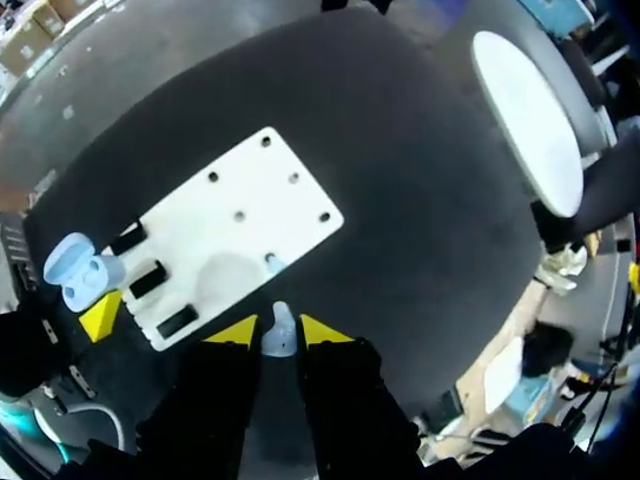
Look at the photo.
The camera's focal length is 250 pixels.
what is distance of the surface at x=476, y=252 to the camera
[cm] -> 34.4 cm.
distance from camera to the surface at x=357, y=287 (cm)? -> 30.8 cm.
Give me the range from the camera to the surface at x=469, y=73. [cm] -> 40.5 cm.
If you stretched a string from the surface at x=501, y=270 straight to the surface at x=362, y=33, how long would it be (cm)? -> 49.6 cm.
